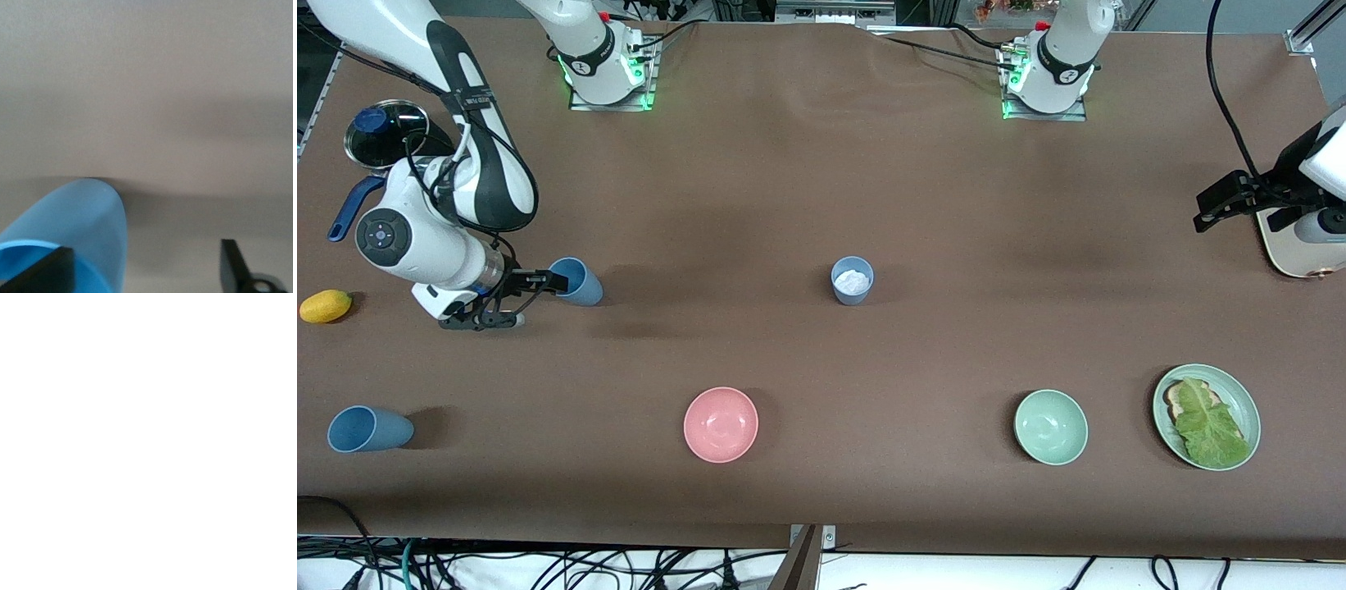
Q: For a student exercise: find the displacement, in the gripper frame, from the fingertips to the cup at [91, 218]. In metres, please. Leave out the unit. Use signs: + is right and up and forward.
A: -0.033, +0.013, +0.013
